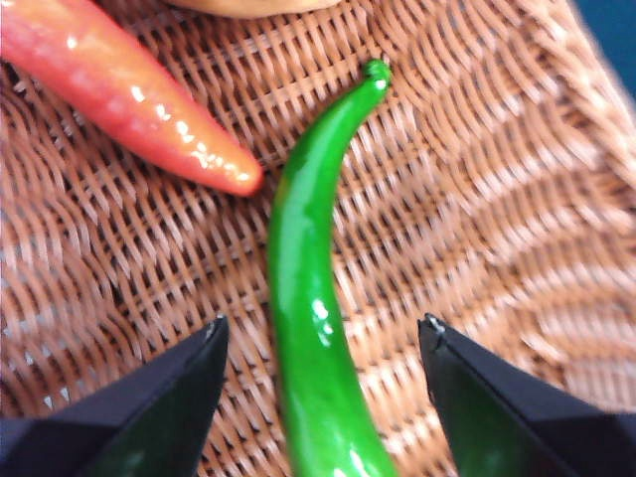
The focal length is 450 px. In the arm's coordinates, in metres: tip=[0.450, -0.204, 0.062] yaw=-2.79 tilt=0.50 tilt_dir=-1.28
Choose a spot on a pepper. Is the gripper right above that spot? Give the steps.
Pepper: at (315, 308)
Going straight down, the gripper lands at: (324, 328)
Gap right in the image ≈ -0.002 m
Gap up in the image ≈ 0.006 m
Image right, in the arm's axes = (cos(yaw), sin(yaw)) = (cos(-2.79), sin(-2.79)) = (-0.939, -0.344)
Image up, in the arm's axes = (-sin(yaw), cos(yaw)) = (0.344, -0.939)
Move = gap right × image right + gap up × image up = -0.002 × (-0.939, -0.344) + 0.006 × (0.344, -0.939) = (0.004, -0.005) m
Target = tip + move = (0.450, -0.204) + (0.004, -0.005) = (0.454, -0.209) m
Distance to move = √(0.004² + (-0.005)²) = 0.006 m
Lined up (within 0.02 m)? 0.006 < 0.02, so yes
